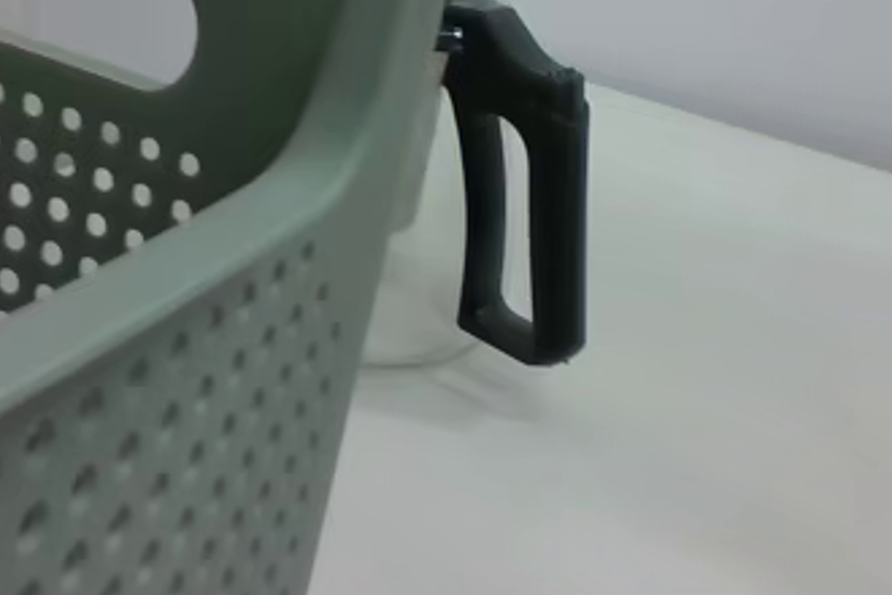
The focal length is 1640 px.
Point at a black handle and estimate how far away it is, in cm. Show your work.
Position in the image: (501, 77)
Edges: (510, 9), (531, 362)
Span in the image = √((531 - 510)² + (362 - 9)²) = 354 px
True span ≈ 10.8 cm
Distance from the camera = focal length · true span / span in the image = 1640 · 10.8 / 354 = 50.0 cm
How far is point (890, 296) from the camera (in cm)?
66.2
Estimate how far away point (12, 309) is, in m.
0.363
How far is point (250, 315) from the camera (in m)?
0.227
